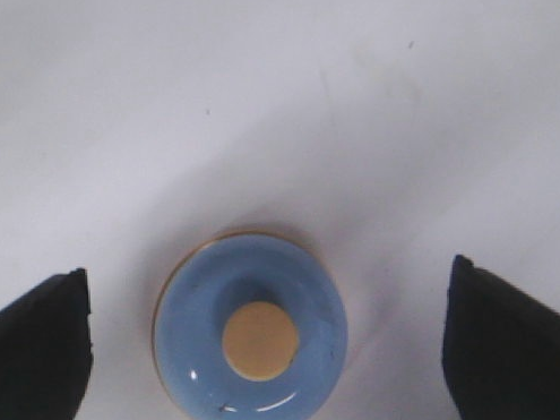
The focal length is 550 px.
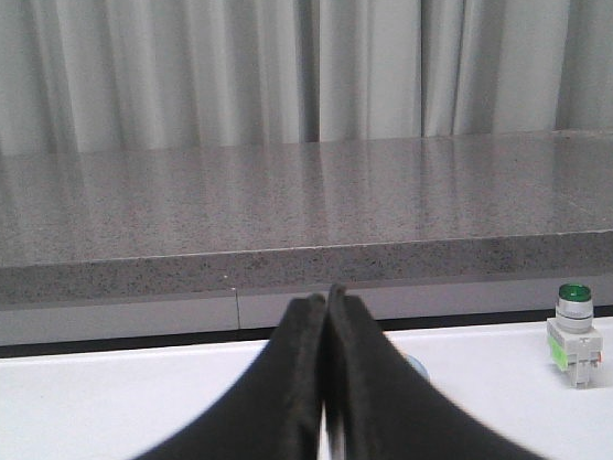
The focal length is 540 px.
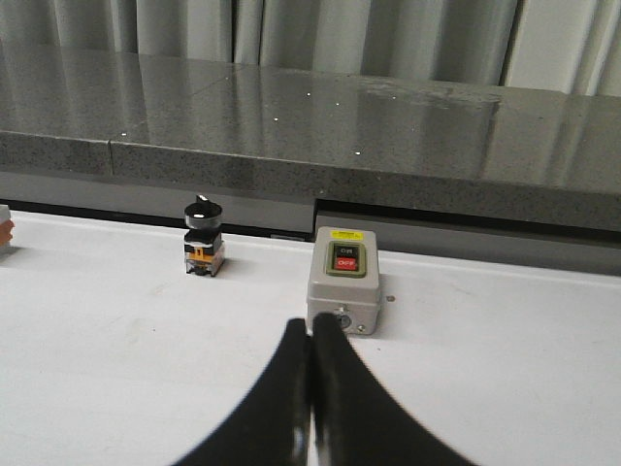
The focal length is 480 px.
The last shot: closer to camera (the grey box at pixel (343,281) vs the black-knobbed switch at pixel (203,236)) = The grey box
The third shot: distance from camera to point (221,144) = 0.53 m
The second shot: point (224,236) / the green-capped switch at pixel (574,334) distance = 0.34 m
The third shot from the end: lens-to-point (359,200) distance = 0.20 m
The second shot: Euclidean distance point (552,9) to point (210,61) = 0.69 m
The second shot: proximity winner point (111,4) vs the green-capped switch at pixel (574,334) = The green-capped switch at pixel (574,334)
